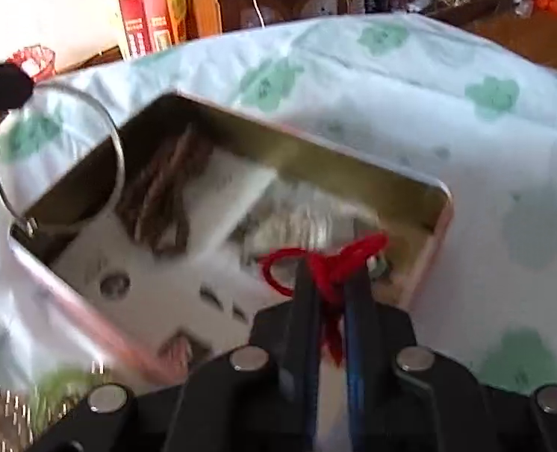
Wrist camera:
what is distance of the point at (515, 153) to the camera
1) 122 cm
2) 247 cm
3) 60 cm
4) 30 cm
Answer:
4
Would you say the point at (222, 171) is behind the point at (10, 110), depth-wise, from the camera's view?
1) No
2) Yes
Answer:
2
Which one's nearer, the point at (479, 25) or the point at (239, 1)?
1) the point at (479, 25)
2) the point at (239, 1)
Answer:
2
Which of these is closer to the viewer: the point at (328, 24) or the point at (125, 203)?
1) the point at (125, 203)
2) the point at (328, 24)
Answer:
1
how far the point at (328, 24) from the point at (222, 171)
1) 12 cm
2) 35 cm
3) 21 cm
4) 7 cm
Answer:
3
